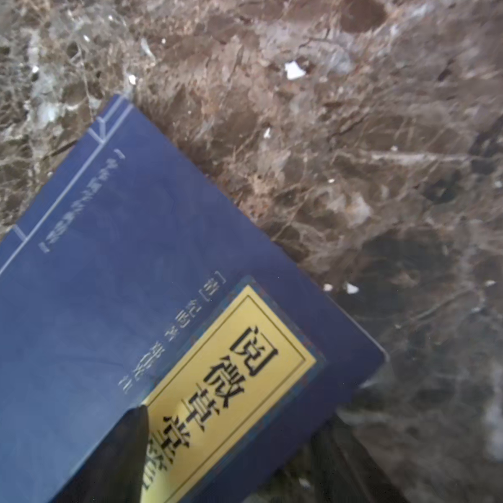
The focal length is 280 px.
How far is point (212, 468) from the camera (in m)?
0.08
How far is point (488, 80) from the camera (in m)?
0.10
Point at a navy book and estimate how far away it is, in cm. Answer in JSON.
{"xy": [133, 299], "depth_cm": 9.9}
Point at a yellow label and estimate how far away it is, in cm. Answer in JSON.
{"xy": [248, 359], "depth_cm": 8.1}
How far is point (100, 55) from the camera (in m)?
0.12
